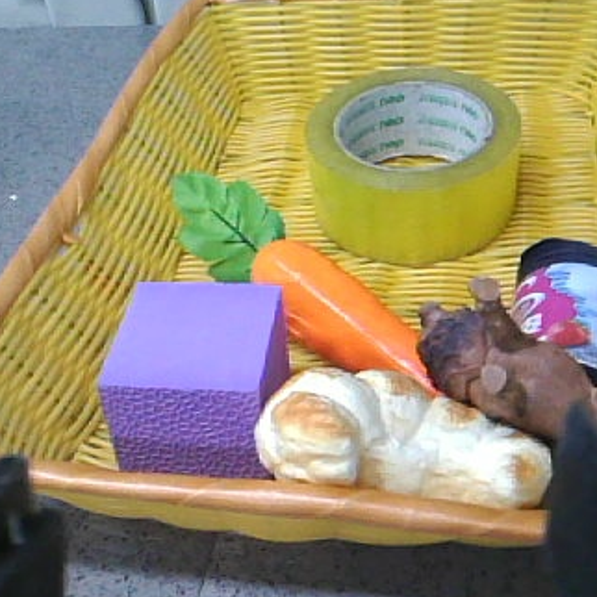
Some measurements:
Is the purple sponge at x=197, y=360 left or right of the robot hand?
Left
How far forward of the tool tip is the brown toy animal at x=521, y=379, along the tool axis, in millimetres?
179 mm
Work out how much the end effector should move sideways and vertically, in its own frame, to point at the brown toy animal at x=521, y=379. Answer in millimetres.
Right by 78 mm and down by 74 mm
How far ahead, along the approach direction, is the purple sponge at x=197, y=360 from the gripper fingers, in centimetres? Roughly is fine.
20 cm
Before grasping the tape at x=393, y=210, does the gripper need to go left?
No
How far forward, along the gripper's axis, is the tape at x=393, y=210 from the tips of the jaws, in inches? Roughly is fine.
13 in
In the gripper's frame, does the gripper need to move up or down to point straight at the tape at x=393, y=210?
Down
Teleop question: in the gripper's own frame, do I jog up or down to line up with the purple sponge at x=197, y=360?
Down
